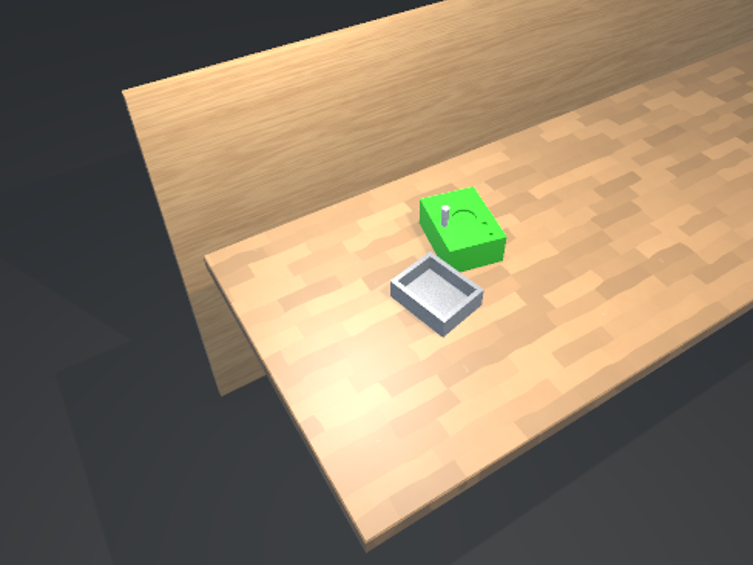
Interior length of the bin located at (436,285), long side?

Around 91 millimetres.

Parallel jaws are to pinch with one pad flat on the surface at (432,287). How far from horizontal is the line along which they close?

Around 90 degrees.

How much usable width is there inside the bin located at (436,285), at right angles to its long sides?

Around 69 millimetres.

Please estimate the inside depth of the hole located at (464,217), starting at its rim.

Around 5 millimetres.

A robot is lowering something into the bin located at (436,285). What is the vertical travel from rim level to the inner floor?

Around 27 millimetres.

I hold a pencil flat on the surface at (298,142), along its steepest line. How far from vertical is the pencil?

Around 0 degrees.

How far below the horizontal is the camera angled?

Around 49 degrees.

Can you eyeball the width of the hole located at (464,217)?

Around 39 millimetres.

